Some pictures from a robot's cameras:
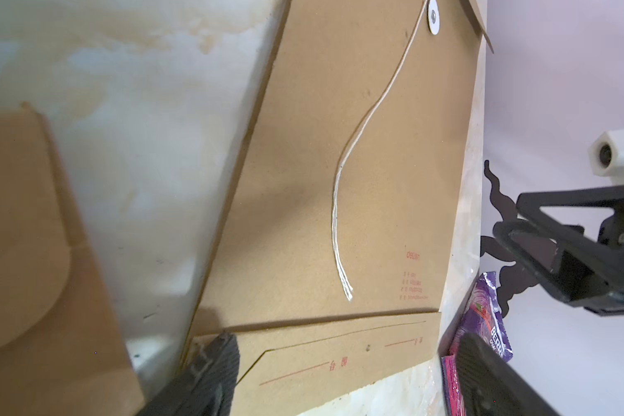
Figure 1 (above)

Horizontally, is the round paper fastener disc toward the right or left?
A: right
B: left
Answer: A
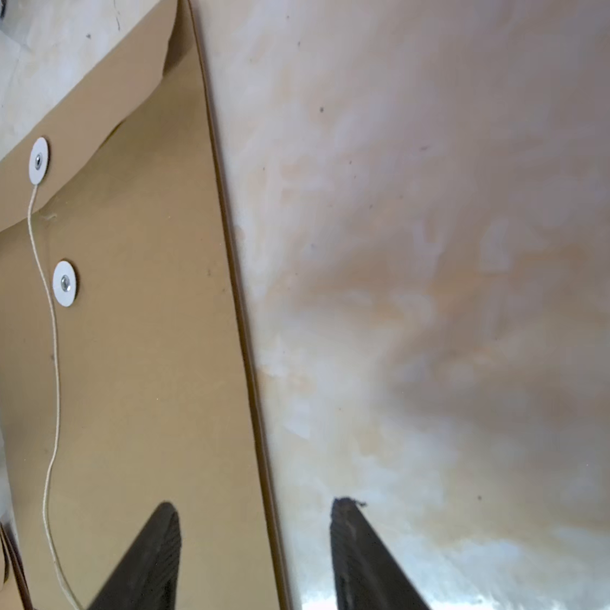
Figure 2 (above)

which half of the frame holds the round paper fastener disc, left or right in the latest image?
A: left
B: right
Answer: A
